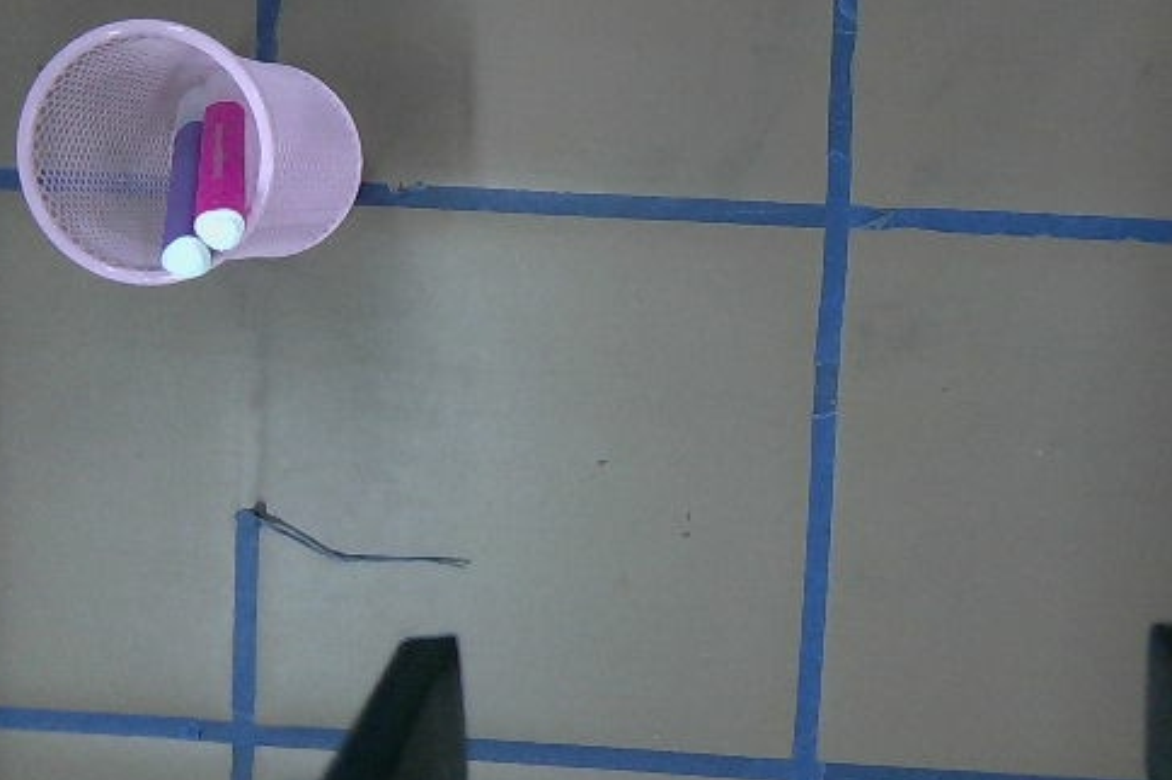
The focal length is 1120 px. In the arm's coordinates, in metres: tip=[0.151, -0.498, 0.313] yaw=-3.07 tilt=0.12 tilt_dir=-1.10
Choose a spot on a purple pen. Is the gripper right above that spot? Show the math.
Purple pen: pixel (182, 180)
Where the gripper would land: (781, 396)
Offset right in the image ≈ -0.210 m
Offset up in the image ≈ 0.090 m
Image right, in the arm's axes = (cos(yaw), sin(yaw)) = (cos(-3.07), sin(-3.07)) = (-0.997, -0.072)
Image up, in the arm's axes = (-sin(yaw), cos(yaw)) = (0.072, -0.997)
Move = offset right · image right + offset up · image up = -0.210 · (-0.997, -0.072) + 0.090 · (0.072, -0.997) = (0.216, -0.075) m
Goal = tip + move = (0.151, -0.498) + (0.216, -0.075) = (0.367, -0.573) m
Length of the move = √(0.216² + (-0.075)²) = 0.229 m
Lined up (within 0.02 m)? 0.229 ≥ 0.02, so no
